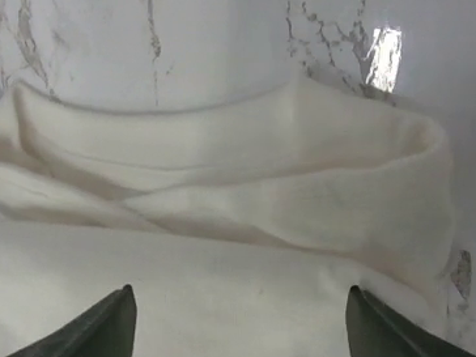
Is the white cloth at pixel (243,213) at a distance of less than 1 cm from the tips of the gripper fingers? Reply YES or NO. Answer: NO
